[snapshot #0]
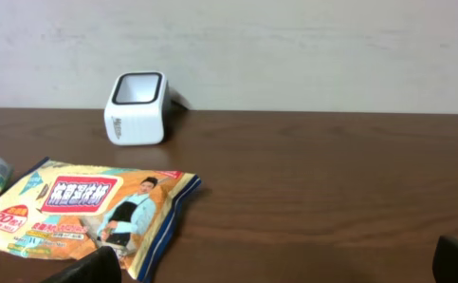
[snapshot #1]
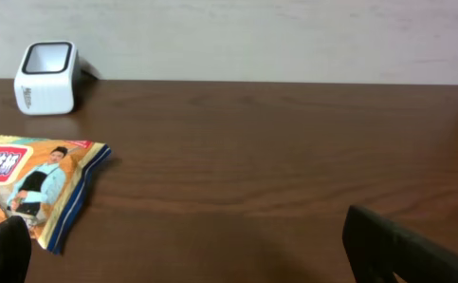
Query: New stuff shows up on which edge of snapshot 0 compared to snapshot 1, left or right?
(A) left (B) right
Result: A
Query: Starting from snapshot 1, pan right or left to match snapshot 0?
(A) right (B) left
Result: B
